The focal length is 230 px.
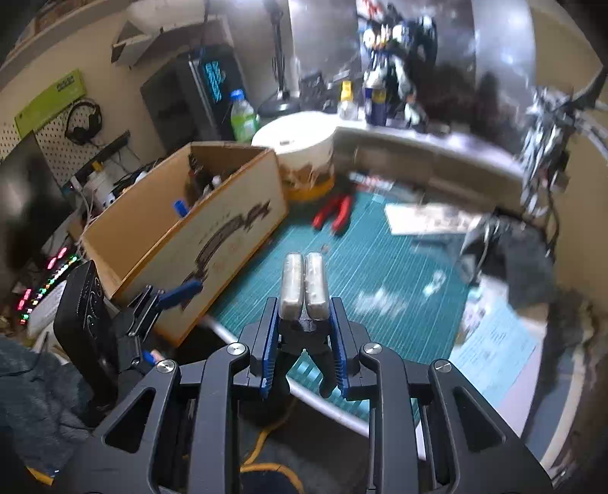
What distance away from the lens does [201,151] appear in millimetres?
472

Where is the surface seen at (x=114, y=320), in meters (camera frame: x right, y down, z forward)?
(-0.195, 0.079, 0.176)

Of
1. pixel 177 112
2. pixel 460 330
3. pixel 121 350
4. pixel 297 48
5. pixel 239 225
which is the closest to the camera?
pixel 121 350

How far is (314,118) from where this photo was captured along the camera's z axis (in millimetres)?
446

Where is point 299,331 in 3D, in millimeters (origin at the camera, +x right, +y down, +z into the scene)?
(-1, 42, 109)

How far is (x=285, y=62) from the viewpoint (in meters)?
0.476

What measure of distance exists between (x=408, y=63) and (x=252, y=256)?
1.561ft

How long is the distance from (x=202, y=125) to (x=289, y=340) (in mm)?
698

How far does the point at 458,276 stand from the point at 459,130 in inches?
12.48

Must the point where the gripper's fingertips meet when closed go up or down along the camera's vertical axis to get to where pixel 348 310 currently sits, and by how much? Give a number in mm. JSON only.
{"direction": "down", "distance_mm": 56}

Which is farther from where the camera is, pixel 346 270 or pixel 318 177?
pixel 318 177

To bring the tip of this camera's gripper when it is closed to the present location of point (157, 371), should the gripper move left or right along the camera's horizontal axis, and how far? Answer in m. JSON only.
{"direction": "left", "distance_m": 0.051}

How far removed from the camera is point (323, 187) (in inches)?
18.94

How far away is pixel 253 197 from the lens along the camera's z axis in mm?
367

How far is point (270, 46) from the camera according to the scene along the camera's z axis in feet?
1.689

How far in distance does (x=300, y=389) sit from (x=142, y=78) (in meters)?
1.236

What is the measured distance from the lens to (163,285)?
25.9 centimetres

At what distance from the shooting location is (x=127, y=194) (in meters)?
0.384

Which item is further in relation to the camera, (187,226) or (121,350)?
(187,226)

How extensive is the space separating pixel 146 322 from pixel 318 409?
21.9cm

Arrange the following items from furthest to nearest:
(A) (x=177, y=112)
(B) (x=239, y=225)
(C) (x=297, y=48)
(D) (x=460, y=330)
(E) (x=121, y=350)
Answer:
(A) (x=177, y=112)
(C) (x=297, y=48)
(B) (x=239, y=225)
(D) (x=460, y=330)
(E) (x=121, y=350)

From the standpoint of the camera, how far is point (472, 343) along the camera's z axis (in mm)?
239

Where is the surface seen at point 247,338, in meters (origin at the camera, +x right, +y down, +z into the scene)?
(-0.022, 0.038, 0.089)

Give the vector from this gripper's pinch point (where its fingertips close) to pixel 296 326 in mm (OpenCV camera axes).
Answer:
(-4, 3, -21)

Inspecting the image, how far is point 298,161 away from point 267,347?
1.236 ft

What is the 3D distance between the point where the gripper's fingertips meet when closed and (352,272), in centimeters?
24.4

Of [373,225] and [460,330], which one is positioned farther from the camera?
[373,225]
